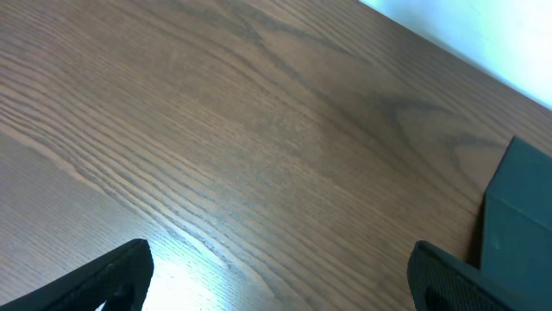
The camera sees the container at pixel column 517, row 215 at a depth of 31.8 cm.
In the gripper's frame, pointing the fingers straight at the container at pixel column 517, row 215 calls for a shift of 27.5 cm right and 12.9 cm down.
